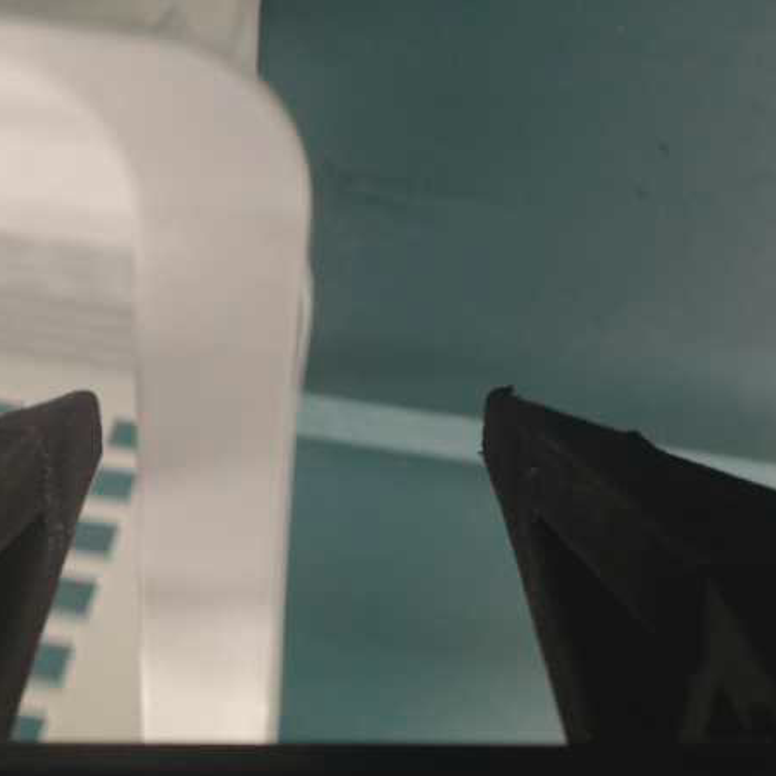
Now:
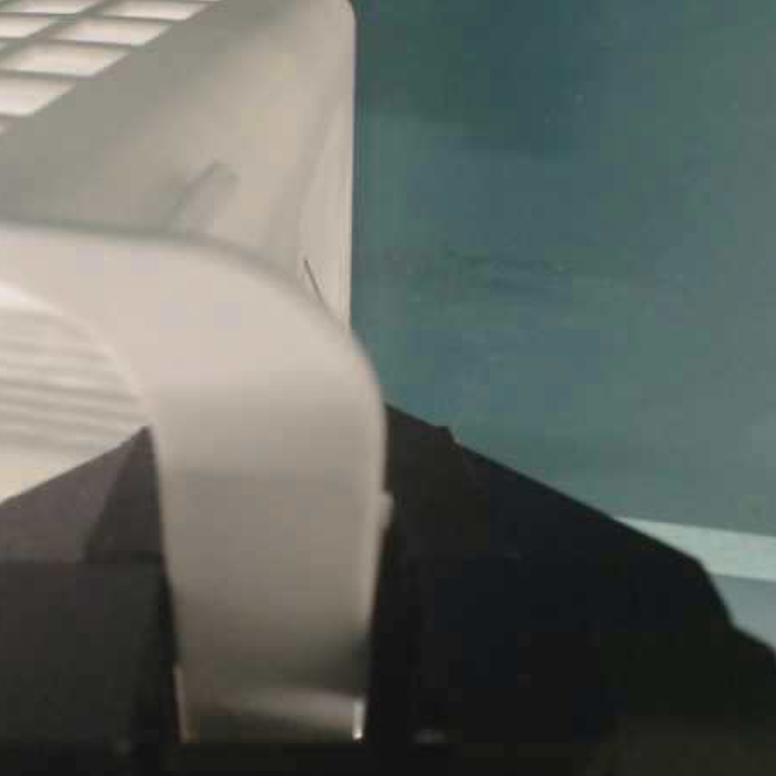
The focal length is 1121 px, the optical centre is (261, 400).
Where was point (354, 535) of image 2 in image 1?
[294, 305]
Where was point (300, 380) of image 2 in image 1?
[265, 176]
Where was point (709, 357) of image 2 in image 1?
[547, 277]
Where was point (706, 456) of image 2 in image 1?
[540, 365]
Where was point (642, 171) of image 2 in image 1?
[499, 111]
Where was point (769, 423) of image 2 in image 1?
[593, 337]
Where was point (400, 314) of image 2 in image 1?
hidden
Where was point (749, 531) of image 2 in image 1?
hidden
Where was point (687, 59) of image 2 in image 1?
[540, 16]
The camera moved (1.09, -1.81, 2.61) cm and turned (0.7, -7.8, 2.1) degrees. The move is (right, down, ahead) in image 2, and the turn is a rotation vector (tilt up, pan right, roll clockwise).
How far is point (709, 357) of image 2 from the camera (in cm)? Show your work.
Match in image 1: (547, 277)
Lens distortion: small
With the camera's turn undone = (547, 277) rotated by (-0.7, 7.8, -2.1) degrees = (711, 272)
Shift in y = 272 - 357 = -85 px
Pixels from centre = 272 - 400 = -128 px
Depth = (focal length * move down - pixels from centre * move ahead) / shift = (1121 * (-1.81) - (-128) * 2.61) / (-85) = (-2029.01 - (-334.08)) / (-85) = -1694.93 / (-85) = 19.9 cm
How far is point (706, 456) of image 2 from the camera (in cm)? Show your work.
Match in image 1: (540, 365)
Lens distortion: small
With the camera's turn undone = (540, 365) rotated by (-0.7, 7.8, -2.1) degrees = (707, 364)
Shift in y = 364 - 456 = -92 px
Pixels from centre = 364 - 400 = -36 px
Depth = (focal length * move down - pixels from centre * move ahead) / shift = (1121 * (-1.81) - (-36) * 2.61) / (-92) = (-2029.01 - (-93.96)) / (-92) = -1935.05 / (-92) = 21.0 cm
